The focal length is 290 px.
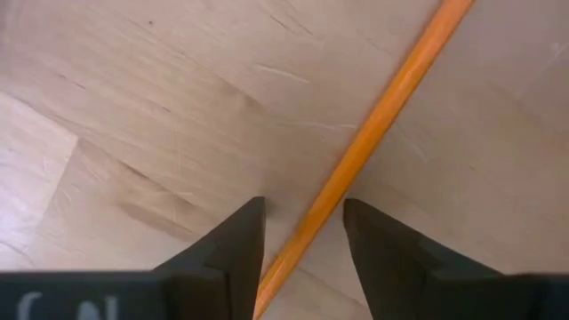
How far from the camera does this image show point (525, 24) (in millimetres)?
86

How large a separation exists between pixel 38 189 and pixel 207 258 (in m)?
0.09

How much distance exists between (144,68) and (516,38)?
0.382ft

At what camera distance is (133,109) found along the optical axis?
96 mm

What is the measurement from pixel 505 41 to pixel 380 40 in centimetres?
3.8

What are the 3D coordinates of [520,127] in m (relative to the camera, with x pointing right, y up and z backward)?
(0.078, 0.010, -0.093)

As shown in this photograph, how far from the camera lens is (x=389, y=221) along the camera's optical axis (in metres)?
0.08

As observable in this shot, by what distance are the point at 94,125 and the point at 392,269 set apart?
4.02 inches

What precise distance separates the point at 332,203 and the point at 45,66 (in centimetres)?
10.5

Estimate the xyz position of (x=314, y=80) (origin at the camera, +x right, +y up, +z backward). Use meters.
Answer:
(0.010, 0.025, -0.092)

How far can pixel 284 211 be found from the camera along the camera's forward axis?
103 mm

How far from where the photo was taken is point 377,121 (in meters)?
0.09

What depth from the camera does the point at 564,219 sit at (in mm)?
101

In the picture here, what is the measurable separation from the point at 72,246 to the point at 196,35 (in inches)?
3.59

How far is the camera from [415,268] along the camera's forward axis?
6.0 cm

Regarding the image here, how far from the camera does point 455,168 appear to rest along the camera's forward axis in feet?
0.32

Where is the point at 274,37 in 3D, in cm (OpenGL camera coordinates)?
(-0.3, 3.8, -8.9)

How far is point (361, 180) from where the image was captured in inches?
3.91

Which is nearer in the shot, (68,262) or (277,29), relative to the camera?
(277,29)
